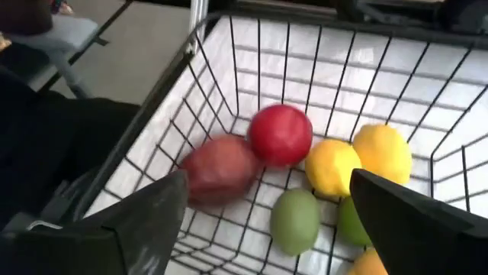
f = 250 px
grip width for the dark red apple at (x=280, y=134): 6.3 centimetres
